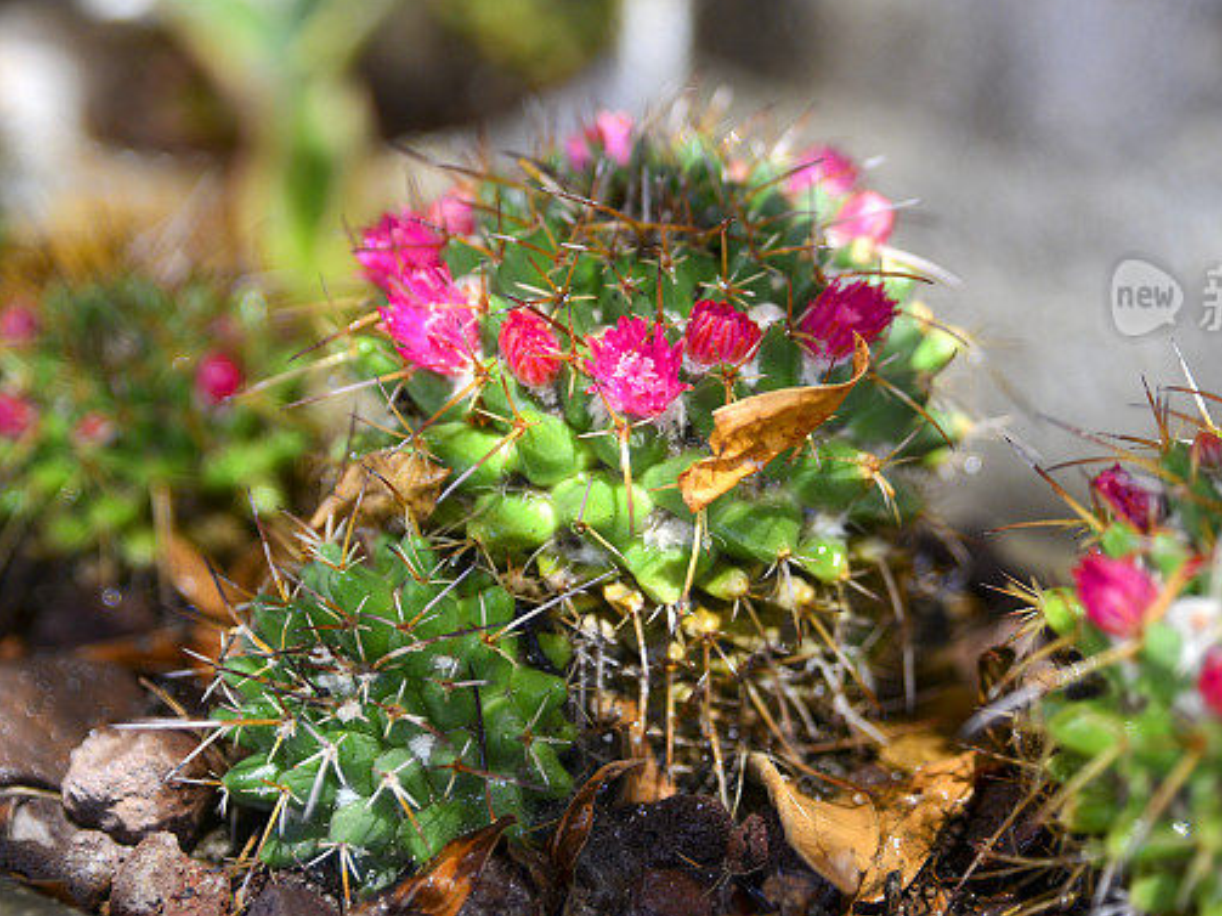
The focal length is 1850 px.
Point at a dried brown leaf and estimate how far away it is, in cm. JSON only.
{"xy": [873, 824], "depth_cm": 30.1}
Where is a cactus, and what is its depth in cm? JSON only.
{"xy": [628, 397], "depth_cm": 27.2}
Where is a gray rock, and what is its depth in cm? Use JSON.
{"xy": [8, 725], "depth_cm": 31.8}
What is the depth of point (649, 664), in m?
0.290
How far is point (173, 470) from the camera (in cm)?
38.0
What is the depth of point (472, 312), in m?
0.286
